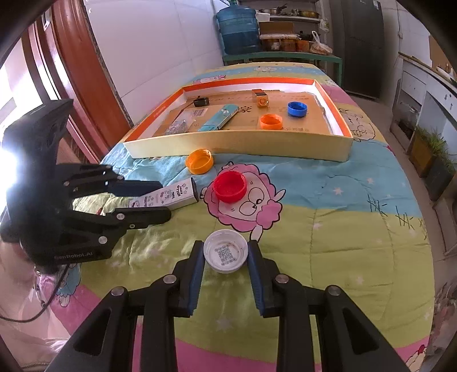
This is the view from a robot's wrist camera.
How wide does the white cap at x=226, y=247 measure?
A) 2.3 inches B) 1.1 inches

B)

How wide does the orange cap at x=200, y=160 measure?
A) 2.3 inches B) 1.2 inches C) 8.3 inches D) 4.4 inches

B)

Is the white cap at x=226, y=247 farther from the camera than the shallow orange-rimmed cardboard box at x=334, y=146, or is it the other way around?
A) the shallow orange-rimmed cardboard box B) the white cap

A)

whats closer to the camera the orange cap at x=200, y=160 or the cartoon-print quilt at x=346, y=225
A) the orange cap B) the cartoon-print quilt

B)

